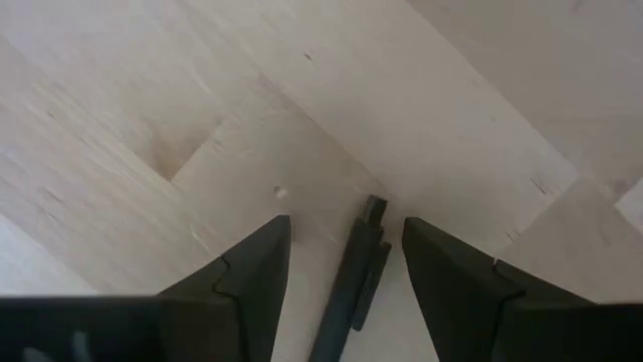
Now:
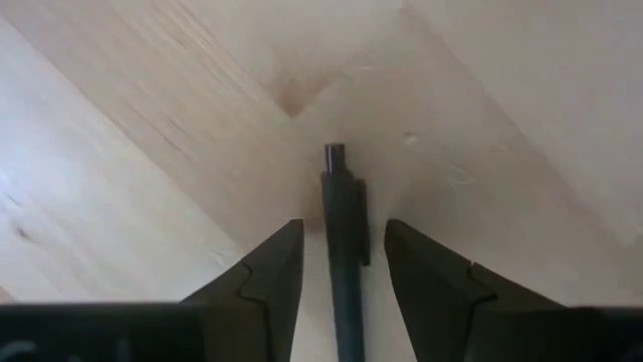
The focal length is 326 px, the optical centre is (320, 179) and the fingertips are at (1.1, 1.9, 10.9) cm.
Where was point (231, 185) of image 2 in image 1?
[109, 247]
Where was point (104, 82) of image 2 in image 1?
out of view
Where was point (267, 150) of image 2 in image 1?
[144, 211]
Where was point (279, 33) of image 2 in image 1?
[148, 103]
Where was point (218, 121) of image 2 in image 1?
[93, 187]
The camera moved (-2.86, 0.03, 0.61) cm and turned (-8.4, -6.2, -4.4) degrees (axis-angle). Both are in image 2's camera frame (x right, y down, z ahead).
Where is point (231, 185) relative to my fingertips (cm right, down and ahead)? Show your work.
Same point in image 1: (109, 247)
Lens distortion: small
Corrected for the turn = (109, 247) rotated by (8.4, 6.2, 4.4) degrees = (156, 182)
Parallax in x = 156 - 231 = -75 px
Pixels from centre = 156 - 320 = -164 px
Depth = (focal length · move right - pixels from centre · move ahead) / parallax = (326 · (-2.86) - (-164) · 0.61) / (-75) = (-932.36 - (-100.04)) / (-75) = -832.32 / (-75) = 11.1 cm
Right of the camera = (x - centre x) · depth / focal length = (231 - 320) · 11.1 / 326 = -3.0 cm
Down from the camera = (y - centre y) · depth / focal length = (185 - 179) · 11.1 / 326 = 0.2 cm
From the fingertips = (right, down, depth) - fingertips = (-3.0, 0.2, 11.1) - (1.1, 1.9, 10.9) = (-4.1, -1.7, 0.2) cm
Would closing now pinch that exact spot? maybe
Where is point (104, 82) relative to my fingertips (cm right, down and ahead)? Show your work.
Same point in image 1: out of view, so can't triangulate
Depth ≈ 10.8 cm
Right of the camera = (x - centre x) · depth / focal length = (104 - 320) · 10.8 / 326 = -7.2 cm
Down from the camera = (y - centre y) · depth / focal length = (82 - 179) · 10.8 / 326 = -3.2 cm
From the fingertips = (right, down, depth) - fingertips = (-7.2, -3.2, 10.8) - (1.1, 1.9, 10.9) = (-8.3, -5.1, -0.1) cm
Would closing now pinch that exact spot? no
